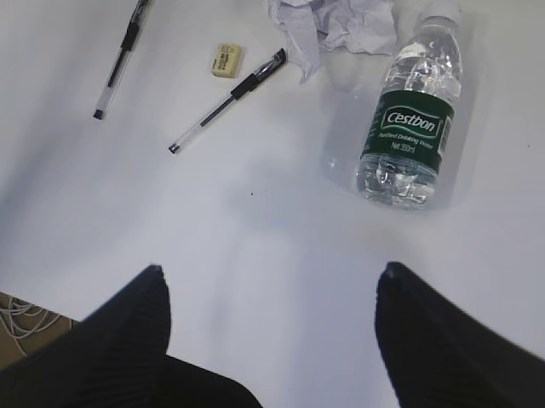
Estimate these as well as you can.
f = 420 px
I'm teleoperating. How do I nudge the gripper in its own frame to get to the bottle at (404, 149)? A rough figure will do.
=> The fingertips will meet the bottle at (404, 149) after a gripper-frame move of 10 cm right, 3 cm down and 19 cm forward.
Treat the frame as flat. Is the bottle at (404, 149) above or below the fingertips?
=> In the frame, the bottle at (404, 149) is above the fingertips.
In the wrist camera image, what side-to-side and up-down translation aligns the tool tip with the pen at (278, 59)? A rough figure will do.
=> The end effector points straight at the pen at (278, 59) after shifting 2 cm right and 2 cm up.
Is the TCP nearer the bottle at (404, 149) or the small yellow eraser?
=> Given the bottle and the small yellow eraser, the closer one to the gripper is the bottle.
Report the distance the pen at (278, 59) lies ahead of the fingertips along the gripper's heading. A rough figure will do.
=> Looking down the gripper's axis, the fingertips are behind the pen at (278, 59) by 33 cm.
